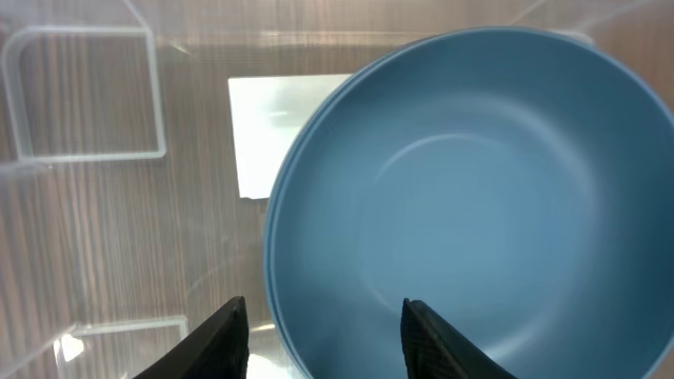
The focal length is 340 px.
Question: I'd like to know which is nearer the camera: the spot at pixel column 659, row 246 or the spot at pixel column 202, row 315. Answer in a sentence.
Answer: Of the spot at pixel column 659, row 246 and the spot at pixel column 202, row 315, the one in front from the camera's view is the spot at pixel column 659, row 246.

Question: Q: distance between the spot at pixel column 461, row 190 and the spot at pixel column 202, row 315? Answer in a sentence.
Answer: The spot at pixel column 461, row 190 and the spot at pixel column 202, row 315 sit about 18.1 centimeters from each other.

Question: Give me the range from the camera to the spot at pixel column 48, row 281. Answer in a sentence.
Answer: In this image, the depth of the spot at pixel column 48, row 281 is roughly 20.1 centimeters.

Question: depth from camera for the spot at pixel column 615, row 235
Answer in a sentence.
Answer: The camera is separated from the spot at pixel column 615, row 235 by 18.4 centimeters.

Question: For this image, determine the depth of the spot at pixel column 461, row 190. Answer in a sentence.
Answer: Along the camera's viewing axis, the spot at pixel column 461, row 190 is 20.6 centimeters out.

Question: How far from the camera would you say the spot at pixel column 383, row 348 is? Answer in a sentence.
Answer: The depth of the spot at pixel column 383, row 348 is 20.1 centimeters.

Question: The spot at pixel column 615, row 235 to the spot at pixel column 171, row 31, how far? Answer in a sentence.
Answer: The distance of the spot at pixel column 615, row 235 from the spot at pixel column 171, row 31 is about 27.0 centimeters.

